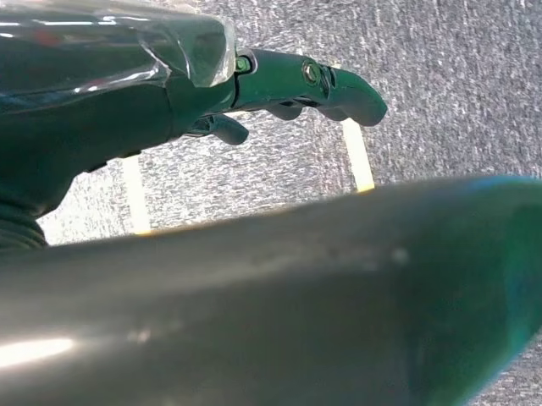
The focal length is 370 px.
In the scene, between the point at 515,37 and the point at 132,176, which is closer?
the point at 515,37

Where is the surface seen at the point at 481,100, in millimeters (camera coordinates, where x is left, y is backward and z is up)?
(-302, -502, 148)

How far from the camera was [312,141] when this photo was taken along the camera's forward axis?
0.600m

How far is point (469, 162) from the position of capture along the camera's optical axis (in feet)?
1.717

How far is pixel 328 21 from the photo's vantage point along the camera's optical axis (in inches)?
21.81

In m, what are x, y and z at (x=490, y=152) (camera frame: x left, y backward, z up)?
(-0.321, -0.510, 0.074)

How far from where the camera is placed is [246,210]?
667 millimetres

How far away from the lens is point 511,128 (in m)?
0.496

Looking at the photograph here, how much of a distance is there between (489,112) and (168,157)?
544 mm

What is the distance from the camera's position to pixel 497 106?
496mm

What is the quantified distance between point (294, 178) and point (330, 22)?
251 mm

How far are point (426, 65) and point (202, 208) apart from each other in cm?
45.1

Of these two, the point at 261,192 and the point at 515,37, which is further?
the point at 261,192

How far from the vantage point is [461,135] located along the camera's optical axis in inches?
20.46

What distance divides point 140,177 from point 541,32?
698 mm

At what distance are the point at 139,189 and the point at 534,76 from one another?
0.692 metres

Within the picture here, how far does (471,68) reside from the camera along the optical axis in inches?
19.60

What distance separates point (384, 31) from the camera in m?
0.529

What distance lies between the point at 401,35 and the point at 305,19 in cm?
15.1

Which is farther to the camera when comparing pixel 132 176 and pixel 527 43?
pixel 132 176

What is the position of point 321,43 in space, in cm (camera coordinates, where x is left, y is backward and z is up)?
(-7.9, -56.4, 25.0)
